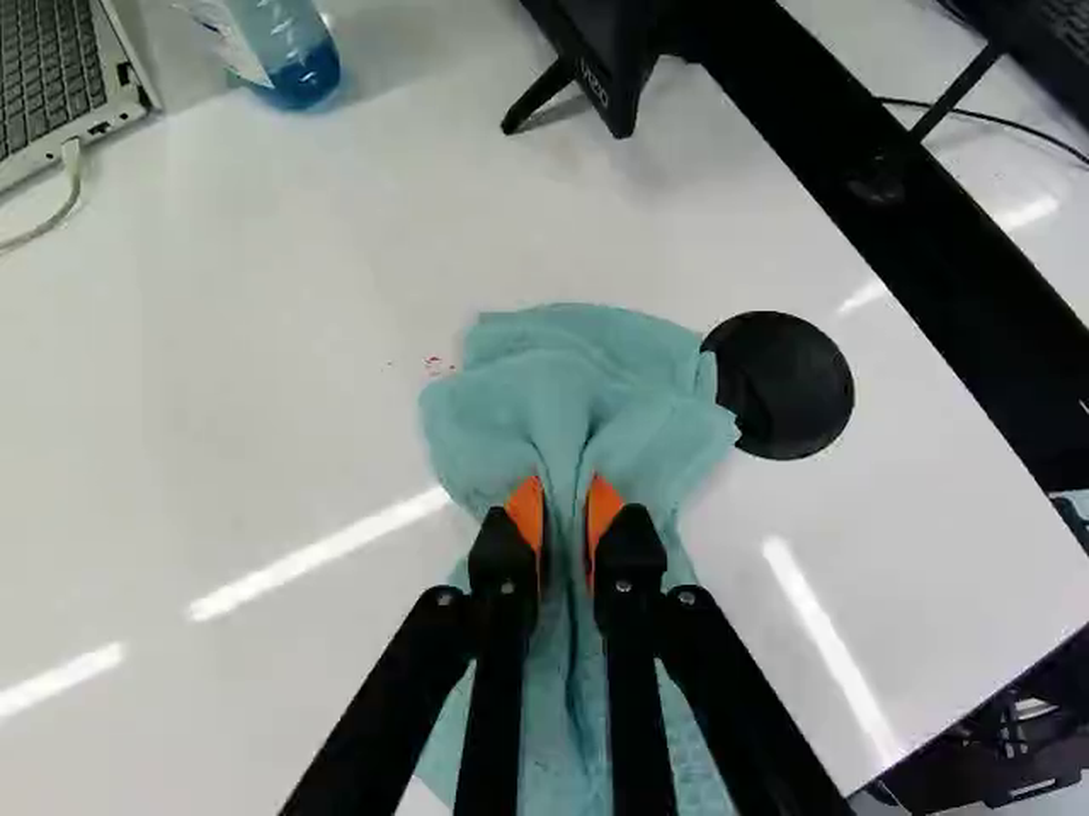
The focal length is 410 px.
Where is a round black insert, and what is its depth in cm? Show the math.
Position in the image: (785, 374)
Edges: (758, 311), (806, 455)
Apparent size = √((806 - 758)² + (455 - 311)²) = 152 px
True size ≈ 8.7 cm
Depth = focal length × true size / apparent size = 410 × 8.7 / 152 = 23.5 cm
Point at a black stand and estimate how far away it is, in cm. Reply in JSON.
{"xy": [557, 75], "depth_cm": 25.5}
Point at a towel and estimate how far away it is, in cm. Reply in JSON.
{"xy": [569, 391], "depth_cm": 18.5}
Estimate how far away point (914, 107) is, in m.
0.268
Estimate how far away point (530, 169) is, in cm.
27.3
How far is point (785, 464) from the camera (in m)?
0.219
